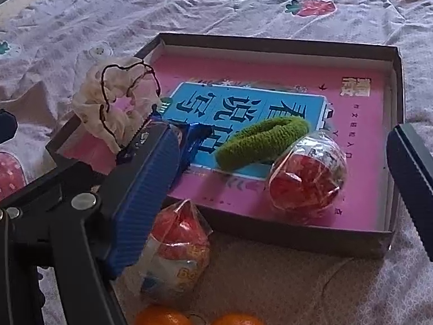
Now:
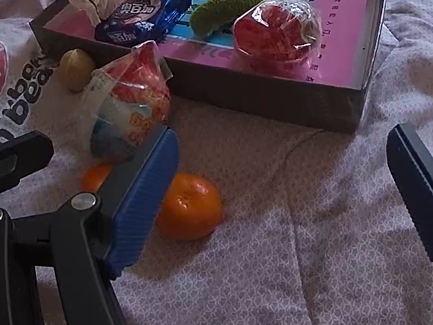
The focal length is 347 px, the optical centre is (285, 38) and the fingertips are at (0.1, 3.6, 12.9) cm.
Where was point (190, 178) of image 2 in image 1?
[240, 317]
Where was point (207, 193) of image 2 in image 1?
out of view
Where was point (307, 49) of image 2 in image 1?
[337, 192]
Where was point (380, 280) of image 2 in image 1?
out of view
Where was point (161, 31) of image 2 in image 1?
[186, 163]
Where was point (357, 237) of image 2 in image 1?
out of view
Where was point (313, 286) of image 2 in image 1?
out of view
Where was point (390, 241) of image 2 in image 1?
out of view
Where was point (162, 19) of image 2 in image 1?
[185, 151]
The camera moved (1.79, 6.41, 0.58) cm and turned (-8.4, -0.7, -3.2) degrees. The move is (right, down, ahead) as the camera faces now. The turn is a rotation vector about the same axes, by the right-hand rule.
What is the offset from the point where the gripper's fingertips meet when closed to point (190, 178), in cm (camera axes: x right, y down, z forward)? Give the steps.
Match in image 1: (240, 317)
Lens distortion: too large to triangulate
Depth by eye ≈ 17.0 cm
Right of the camera ≈ -5.0 cm
Down from the camera ≈ 7.4 cm
From the fingertips = (right, down, depth) − fingertips = (-5.0, 7.4, 17.0) − (0.1, 3.6, 12.9) = (-5.1, 3.8, 4.1) cm
Between the fingers? no
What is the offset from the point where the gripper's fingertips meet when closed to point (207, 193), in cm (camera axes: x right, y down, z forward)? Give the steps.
Match in image 1: out of view, so can't triangulate
Depth by eye ≈ 16.4 cm
Right of the camera ≈ -4.1 cm
Down from the camera ≈ 8.0 cm
From the fingertips = (right, down, depth) − fingertips = (-4.1, 8.0, 16.4) − (0.1, 3.6, 12.9) = (-4.2, 4.4, 3.5) cm
Between the fingers? no
